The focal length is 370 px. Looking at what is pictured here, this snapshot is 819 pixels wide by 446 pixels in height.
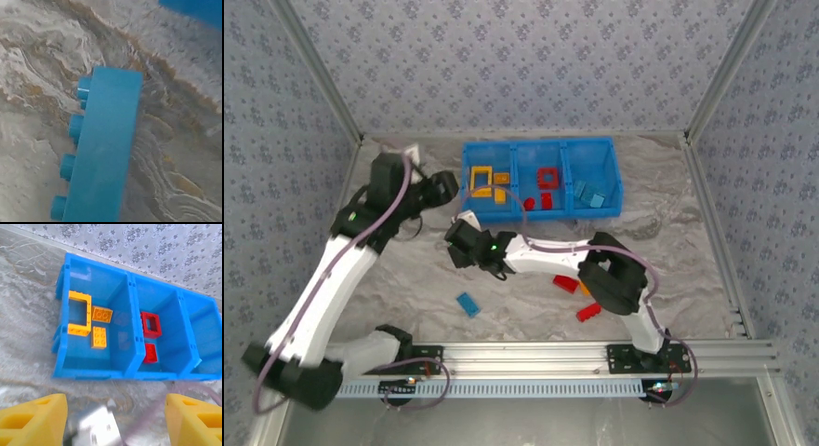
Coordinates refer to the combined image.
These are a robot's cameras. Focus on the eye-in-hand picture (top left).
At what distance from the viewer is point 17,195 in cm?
16.2

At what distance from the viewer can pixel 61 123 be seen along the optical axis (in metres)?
0.17

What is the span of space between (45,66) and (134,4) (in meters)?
0.05

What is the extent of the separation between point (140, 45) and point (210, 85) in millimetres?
37

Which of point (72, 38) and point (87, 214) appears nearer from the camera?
point (87, 214)

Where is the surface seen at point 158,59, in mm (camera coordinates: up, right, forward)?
(24, 22, 179)

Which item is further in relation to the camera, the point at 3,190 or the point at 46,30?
the point at 46,30

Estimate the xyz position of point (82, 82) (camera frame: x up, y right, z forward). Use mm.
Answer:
(11, -11, 147)

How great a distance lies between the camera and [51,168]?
166 mm

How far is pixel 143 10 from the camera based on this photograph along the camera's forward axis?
185 millimetres

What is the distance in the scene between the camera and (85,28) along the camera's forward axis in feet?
0.60

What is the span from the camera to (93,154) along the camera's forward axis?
13.6 centimetres

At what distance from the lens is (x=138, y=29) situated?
183 mm

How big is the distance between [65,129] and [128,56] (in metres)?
0.05

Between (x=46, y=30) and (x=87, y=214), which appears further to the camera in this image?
(x=46, y=30)

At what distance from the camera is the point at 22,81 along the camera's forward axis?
6.94 inches

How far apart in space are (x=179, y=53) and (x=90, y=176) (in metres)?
0.08
